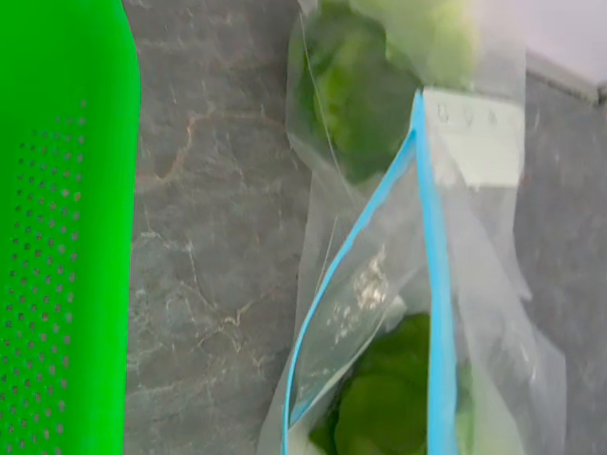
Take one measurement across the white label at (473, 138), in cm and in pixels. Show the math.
Actual size ≈ 5.6 cm
Edges: (473, 95), (473, 187)
Apparent size = 187 − 95 = 92 px
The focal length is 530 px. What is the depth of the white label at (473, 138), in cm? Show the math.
Depth = focal length × actual size / apparent size = 530 × 5.6 / 92 = 32.3 cm
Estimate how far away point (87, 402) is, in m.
0.184
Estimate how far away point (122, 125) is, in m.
0.204
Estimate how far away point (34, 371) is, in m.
0.213
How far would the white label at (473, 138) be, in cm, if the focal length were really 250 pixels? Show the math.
Depth = focal length × actual size / apparent size = 250 × 5.6 / 92 = 15.2 cm
